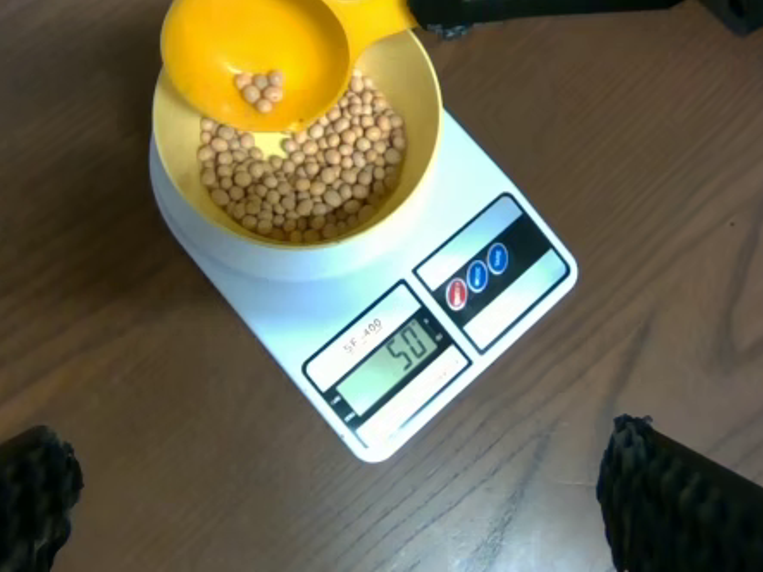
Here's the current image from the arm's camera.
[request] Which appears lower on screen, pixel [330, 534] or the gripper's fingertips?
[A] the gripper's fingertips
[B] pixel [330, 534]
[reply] B
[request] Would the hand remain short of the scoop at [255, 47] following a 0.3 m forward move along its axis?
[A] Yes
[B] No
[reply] B
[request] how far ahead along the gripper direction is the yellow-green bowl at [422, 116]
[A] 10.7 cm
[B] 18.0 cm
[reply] B
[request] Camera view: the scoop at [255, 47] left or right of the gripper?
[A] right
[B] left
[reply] B
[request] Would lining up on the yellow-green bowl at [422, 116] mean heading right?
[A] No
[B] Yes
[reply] B
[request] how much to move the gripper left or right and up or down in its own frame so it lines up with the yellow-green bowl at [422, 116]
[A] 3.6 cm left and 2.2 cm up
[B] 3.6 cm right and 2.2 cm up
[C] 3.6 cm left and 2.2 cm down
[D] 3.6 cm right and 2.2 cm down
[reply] B
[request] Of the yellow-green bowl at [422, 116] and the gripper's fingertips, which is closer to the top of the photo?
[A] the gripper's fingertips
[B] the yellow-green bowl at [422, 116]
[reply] B
